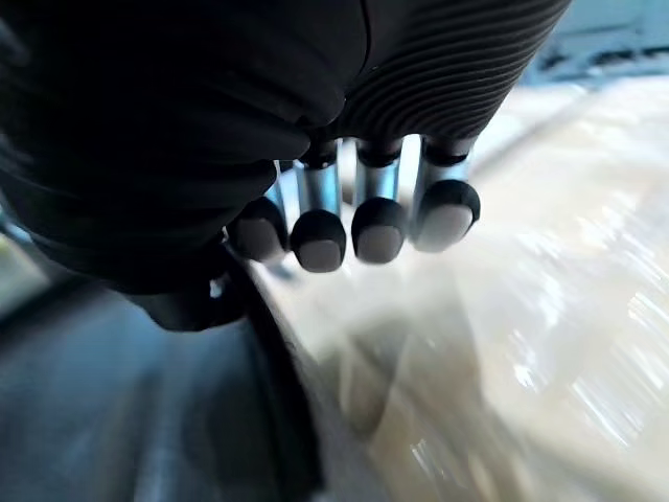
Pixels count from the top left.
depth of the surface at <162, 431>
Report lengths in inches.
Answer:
Roughly 5 inches
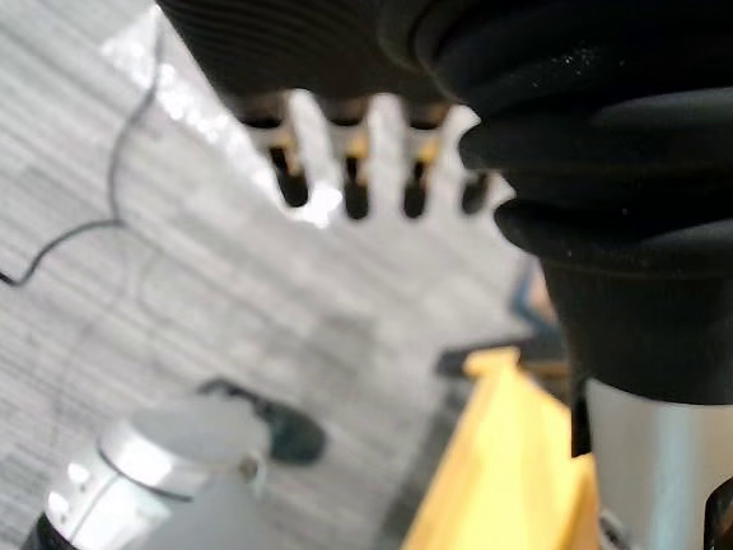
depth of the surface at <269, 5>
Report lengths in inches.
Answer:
Roughly 3 inches
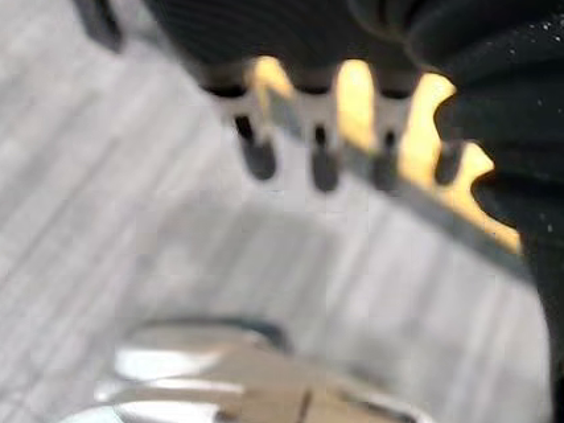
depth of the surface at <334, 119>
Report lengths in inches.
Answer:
Roughly 6 inches
